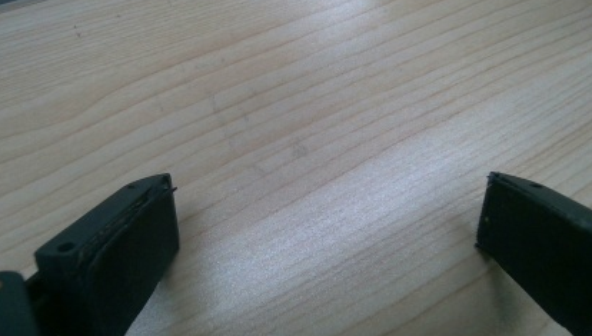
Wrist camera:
Checking: how far is the pale woodgrain table seen at <313, 103> from my camera right now in mm? Number only. Answer: 120
What's the distance to pixel <311, 20> from the camera position in mm? Number only. Answer: 141
Could you estimate how far pixel <212, 233> is from the camera in mm? Number only. Answer: 98
Please report the distance between the lens and pixel <331, 43>. Answer in mm. Number only. Answer: 134
